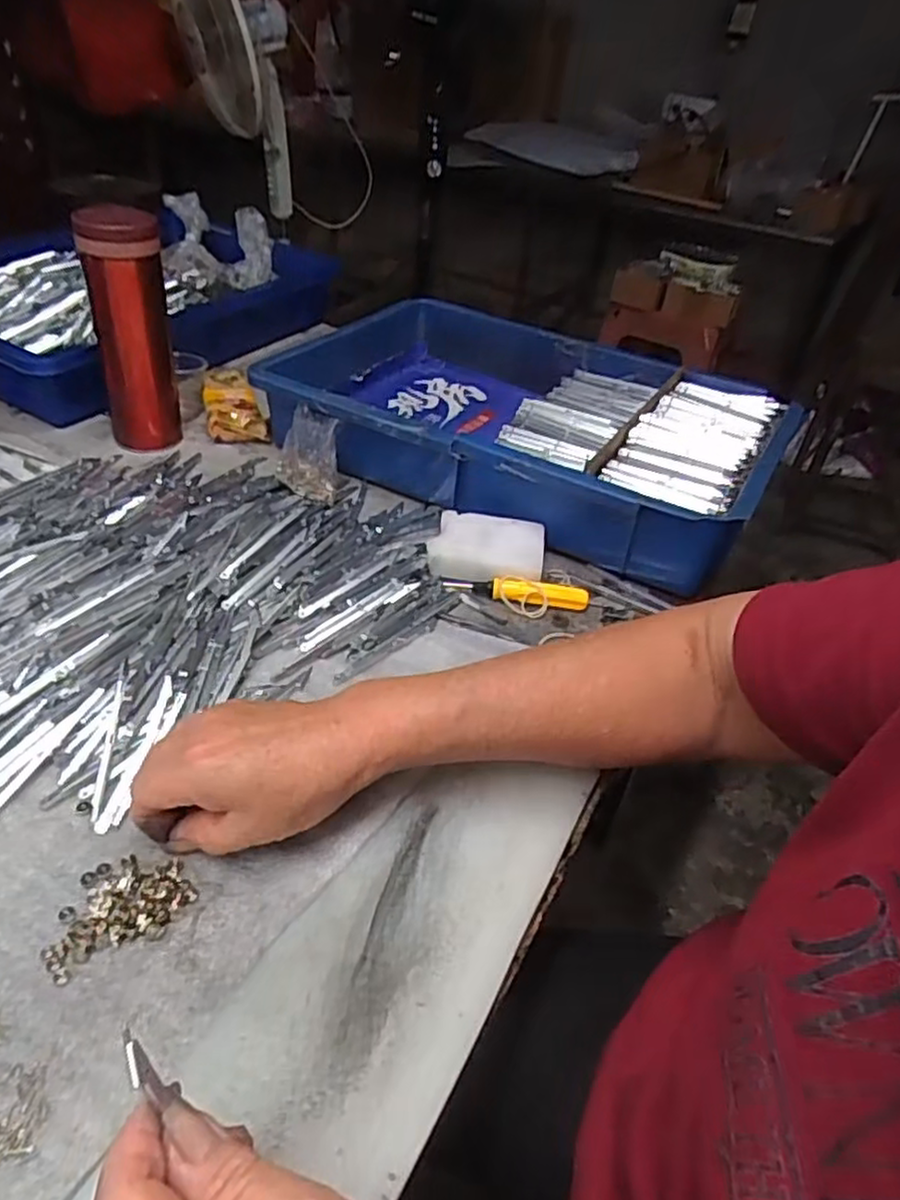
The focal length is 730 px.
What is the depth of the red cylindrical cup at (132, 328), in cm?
61.5
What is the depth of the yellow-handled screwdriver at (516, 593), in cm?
53.7
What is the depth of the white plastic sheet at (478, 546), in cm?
56.0
